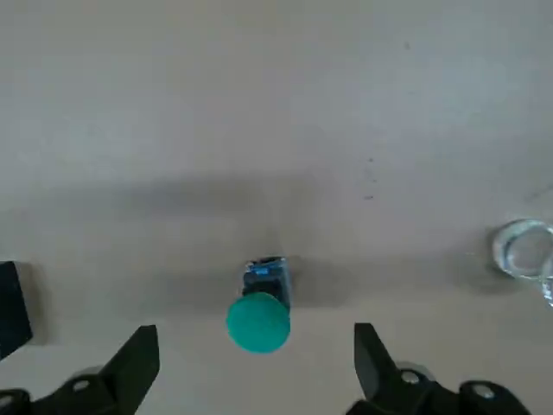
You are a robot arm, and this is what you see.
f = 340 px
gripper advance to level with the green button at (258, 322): 4.5 centimeters.
